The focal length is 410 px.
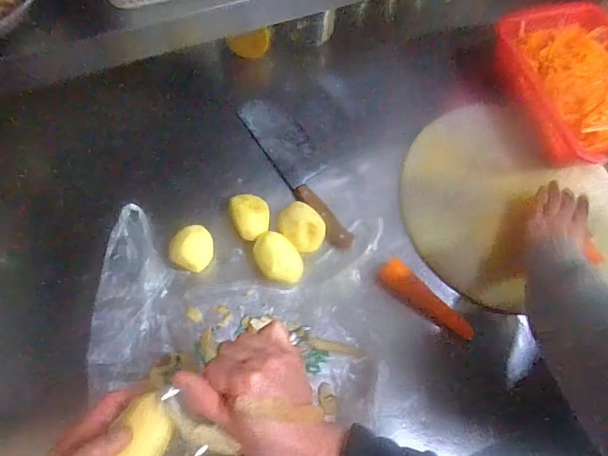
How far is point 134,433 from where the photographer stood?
315 mm

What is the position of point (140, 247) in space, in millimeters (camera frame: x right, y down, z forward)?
(-231, 27, 585)

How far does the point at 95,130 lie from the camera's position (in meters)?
0.60

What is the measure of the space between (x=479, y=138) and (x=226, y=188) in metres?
0.41

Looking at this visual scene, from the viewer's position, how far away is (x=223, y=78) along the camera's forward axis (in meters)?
0.68

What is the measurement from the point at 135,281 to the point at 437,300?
42.9 cm

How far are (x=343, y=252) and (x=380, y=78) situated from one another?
0.32 meters

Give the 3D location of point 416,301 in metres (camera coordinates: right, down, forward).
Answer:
(0.165, 0.108, 0.609)

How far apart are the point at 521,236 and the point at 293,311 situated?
344 mm

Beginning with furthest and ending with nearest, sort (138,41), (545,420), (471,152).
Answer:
(471,152)
(138,41)
(545,420)

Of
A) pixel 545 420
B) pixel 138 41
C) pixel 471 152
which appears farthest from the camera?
pixel 471 152

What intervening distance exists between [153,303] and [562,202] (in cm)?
60.1

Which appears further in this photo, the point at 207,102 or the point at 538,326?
the point at 207,102

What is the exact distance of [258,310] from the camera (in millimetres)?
586

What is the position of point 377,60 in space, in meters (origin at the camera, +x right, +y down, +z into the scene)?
(0.126, -0.289, 0.716)

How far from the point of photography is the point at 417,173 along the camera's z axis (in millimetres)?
670

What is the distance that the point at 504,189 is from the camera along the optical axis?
2.129ft

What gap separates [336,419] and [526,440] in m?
0.26

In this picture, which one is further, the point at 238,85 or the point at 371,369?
the point at 238,85

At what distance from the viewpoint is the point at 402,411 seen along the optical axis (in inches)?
22.30

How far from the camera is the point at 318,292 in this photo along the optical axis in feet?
1.97

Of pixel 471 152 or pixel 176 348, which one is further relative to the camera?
pixel 471 152

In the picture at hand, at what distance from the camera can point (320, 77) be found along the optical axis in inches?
28.59
